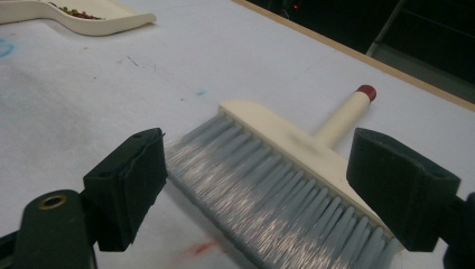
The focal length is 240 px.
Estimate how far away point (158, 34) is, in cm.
31.8
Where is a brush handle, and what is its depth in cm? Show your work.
Position in the image: (334, 129)
Edge pixels: (338, 107), (354, 123)
Apparent span = √((354 − 338)² + (123 − 107)²) = 23 px
Real span ≈ 2.1 cm
Distance = focal length × real span ÷ apparent span = 240 × 2.1 ÷ 23 = 21.9 cm
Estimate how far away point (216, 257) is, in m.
0.138
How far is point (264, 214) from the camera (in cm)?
14.7
